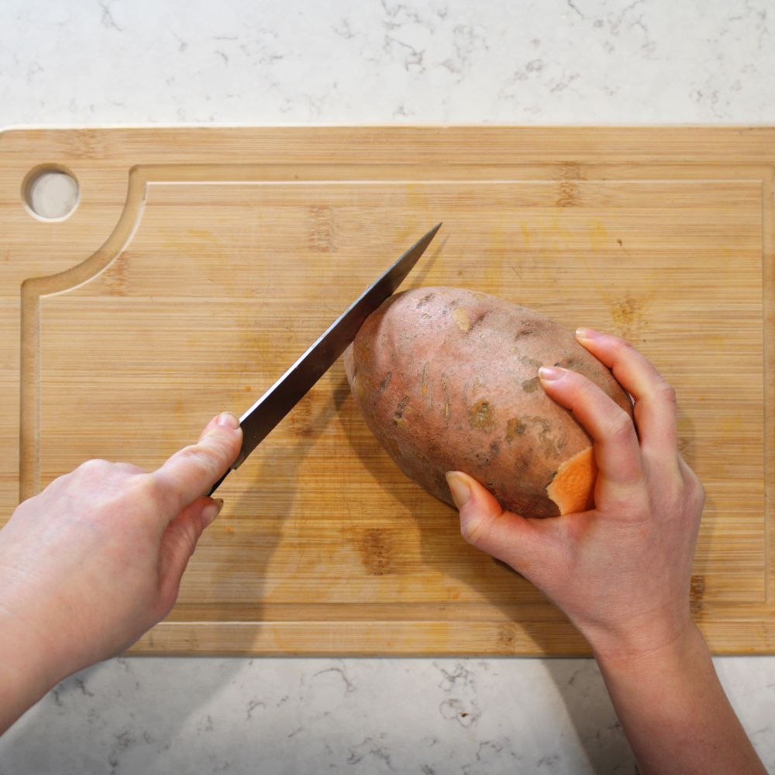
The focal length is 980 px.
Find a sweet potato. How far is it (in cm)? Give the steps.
Location: (475, 397)
Opposite edges: (366, 322), (594, 476)
Size in the image = √((594 - 366)² + (476 - 322)²) = 275 px
True size ≈ 13.4 cm
Depth = focal length × true size / size in the image = 980 × 13.4 / 275 = 47.8 cm
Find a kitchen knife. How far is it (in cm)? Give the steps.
Location: (319, 356)
Opposite edges: (208, 493), (438, 225)
Size in the image = √((438 - 208)² + (493 - 225)²) = 353 px
True size ≈ 18.8 cm
Depth = focal length × true size / size in the image = 980 × 18.8 / 353 = 52.2 cm
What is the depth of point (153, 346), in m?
0.574
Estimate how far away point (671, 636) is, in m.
0.502
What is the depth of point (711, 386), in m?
0.574
